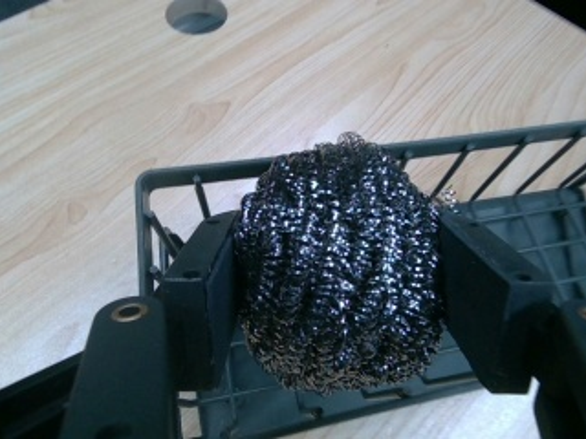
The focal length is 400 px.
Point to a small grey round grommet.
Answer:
[195, 11]

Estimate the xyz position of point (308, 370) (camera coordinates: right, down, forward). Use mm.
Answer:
(4, 34, 89)

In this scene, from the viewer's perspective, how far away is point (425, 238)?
0.291ft

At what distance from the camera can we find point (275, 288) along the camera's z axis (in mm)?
87

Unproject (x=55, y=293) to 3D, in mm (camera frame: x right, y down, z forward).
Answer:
(-131, 41, 218)

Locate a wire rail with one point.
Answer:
(542, 196)

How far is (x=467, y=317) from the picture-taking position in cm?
8.1

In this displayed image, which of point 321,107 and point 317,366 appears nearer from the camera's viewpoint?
point 317,366

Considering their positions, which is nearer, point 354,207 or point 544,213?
point 354,207

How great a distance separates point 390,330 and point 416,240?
2.0 cm

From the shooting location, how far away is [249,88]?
293 millimetres

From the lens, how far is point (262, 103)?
28.7 cm

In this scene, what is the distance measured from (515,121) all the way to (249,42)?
0.21 meters

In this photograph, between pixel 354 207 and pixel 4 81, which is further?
pixel 4 81

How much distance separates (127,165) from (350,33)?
0.680 feet

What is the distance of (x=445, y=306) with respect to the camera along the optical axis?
0.09 m

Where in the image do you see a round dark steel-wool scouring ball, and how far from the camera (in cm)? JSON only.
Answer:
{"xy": [341, 266], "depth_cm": 8.4}

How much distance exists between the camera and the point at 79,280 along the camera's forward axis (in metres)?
0.22

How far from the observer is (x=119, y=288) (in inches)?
8.73

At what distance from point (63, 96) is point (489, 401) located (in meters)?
0.33
